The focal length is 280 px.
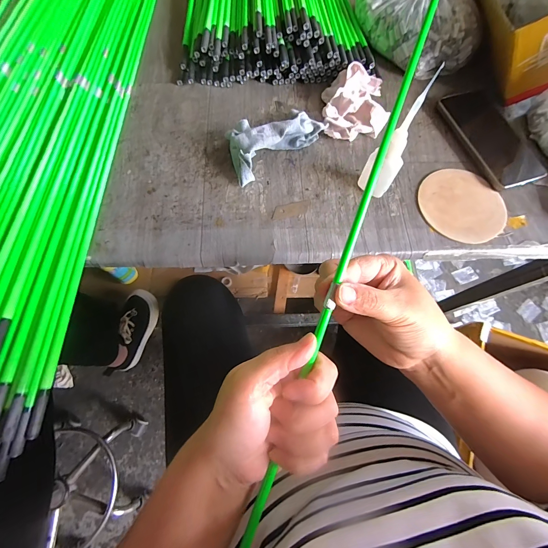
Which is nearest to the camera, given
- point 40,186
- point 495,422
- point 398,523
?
point 398,523

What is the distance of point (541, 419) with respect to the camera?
0.221m

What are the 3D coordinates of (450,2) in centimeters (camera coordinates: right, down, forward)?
(24.2, -37.1, 37.9)

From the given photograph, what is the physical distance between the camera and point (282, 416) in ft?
0.595

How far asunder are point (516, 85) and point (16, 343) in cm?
66.8

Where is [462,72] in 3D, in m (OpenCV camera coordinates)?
(0.305, -0.326, 0.448)

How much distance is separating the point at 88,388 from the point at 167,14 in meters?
1.152

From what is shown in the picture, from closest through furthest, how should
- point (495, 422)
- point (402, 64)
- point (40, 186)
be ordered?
point (495, 422) < point (40, 186) < point (402, 64)

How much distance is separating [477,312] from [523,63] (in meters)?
0.950

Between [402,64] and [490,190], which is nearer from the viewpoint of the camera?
[490,190]

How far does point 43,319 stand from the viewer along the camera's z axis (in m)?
0.277

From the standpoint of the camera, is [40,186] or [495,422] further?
[40,186]

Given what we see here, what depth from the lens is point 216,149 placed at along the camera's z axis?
366mm

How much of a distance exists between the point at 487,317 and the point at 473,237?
3.073 feet

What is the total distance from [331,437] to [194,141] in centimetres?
36.9

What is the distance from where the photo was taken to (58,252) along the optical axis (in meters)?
0.303

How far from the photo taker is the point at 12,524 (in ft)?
1.353

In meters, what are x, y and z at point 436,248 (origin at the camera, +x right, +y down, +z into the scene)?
(0.192, -0.030, 0.327)

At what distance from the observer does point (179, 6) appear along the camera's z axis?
0.457m

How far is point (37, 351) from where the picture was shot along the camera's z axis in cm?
26.8

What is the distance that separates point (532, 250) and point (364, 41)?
1.248ft

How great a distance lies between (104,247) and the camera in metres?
0.315

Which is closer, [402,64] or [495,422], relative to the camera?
[495,422]
